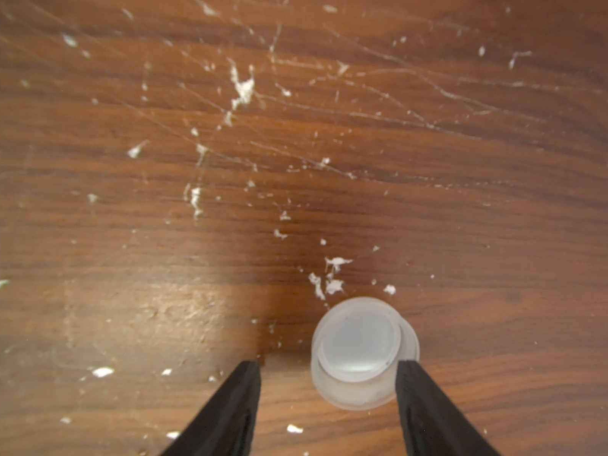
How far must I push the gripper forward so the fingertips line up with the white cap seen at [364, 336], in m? ~0.015 m.
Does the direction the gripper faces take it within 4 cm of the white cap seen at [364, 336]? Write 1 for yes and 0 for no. 1
